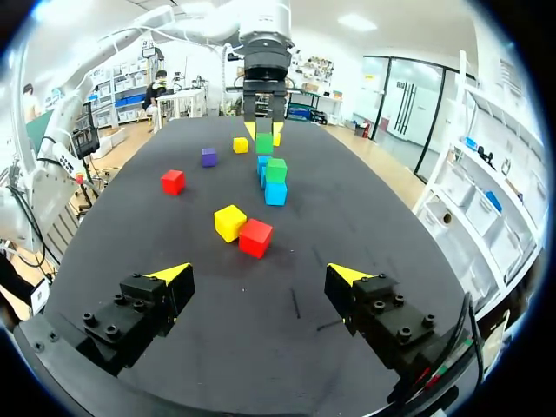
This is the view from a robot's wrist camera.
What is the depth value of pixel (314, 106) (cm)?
411.4 cm
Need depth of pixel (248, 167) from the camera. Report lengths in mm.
387 mm
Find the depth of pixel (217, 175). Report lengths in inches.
13.7 in
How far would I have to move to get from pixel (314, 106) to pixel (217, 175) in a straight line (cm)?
465.8 cm
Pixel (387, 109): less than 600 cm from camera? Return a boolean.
true
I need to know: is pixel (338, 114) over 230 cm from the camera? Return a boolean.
true
